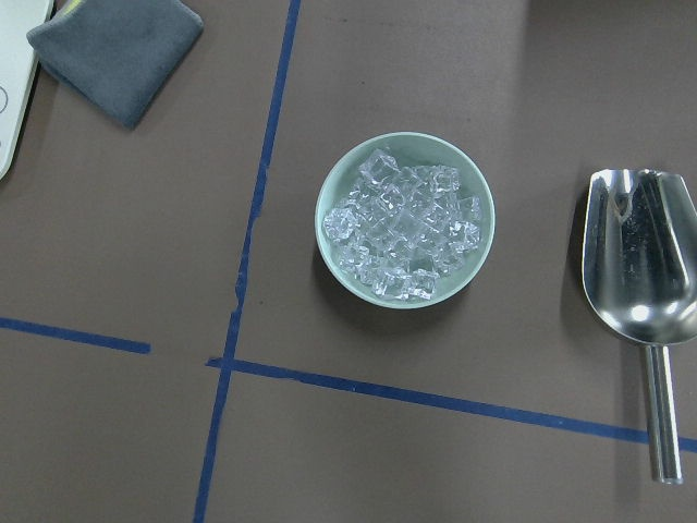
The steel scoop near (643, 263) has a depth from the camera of 39.3 centimetres.
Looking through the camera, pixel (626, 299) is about 38.6 centimetres away.
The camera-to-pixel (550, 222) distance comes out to 42.5 centimetres.
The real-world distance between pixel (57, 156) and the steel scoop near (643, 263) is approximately 52.4 centimetres.
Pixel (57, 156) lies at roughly 47.8 centimetres from the camera.
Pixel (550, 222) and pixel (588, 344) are 10.5 centimetres apart.
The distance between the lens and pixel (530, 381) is 41.4 centimetres.
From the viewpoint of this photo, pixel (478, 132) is 43.9 centimetres away.
